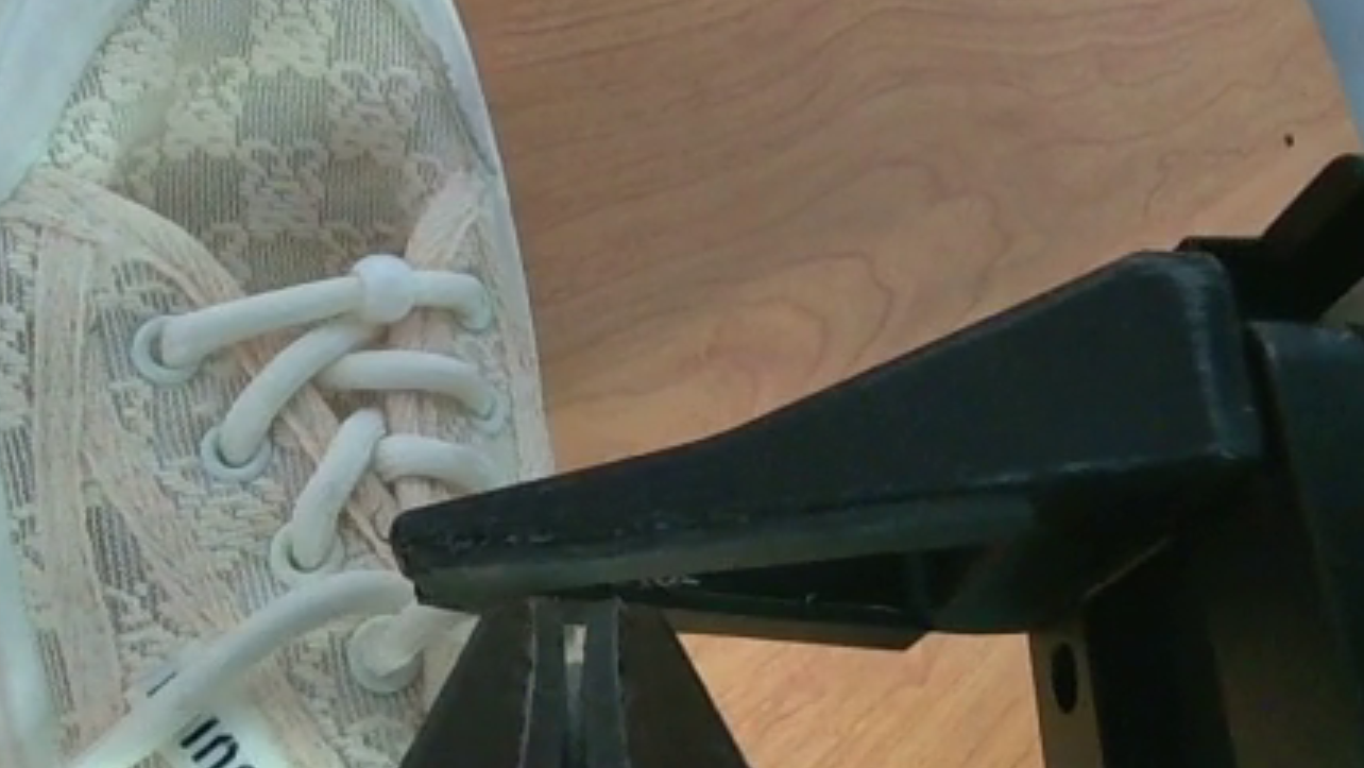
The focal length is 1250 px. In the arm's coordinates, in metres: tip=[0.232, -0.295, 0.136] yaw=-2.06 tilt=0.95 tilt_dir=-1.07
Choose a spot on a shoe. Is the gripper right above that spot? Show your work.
Shoe: pixel (180, 313)
Going straight down, the gripper lands at: (240, 668)
Gap right in the image ≈ -0.007 m
Gap up in the image ≈ 0.043 m
Image right, in the arm's axes = (cos(yaw), sin(yaw)) = (cos(-2.06), sin(-2.06)) = (-0.470, -0.883)
Image up, in the arm's axes = (-sin(yaw), cos(yaw)) = (0.883, -0.470)
Move = gap right × image right + gap up × image up = -0.007 × (-0.470, -0.883) + 0.043 × (0.883, -0.470) = (0.041, -0.014) m
Target = tip + move = (0.232, -0.295) + (0.041, -0.014) = (0.273, -0.309) m
Length of the move = √(0.041² + (-0.014)²) = 0.043 m
Lined up (within 0.02 m)? 0.043 ≥ 0.02, so no
